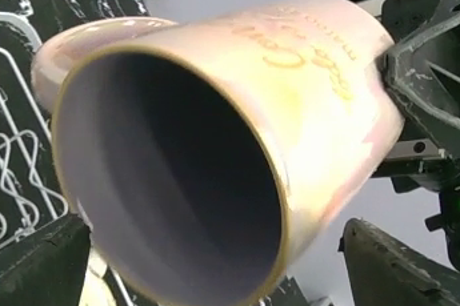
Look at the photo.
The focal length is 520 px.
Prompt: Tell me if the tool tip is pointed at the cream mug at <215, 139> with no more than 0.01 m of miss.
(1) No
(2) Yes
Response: (1)

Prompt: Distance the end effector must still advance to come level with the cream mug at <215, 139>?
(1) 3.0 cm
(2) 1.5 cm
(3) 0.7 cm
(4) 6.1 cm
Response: (4)

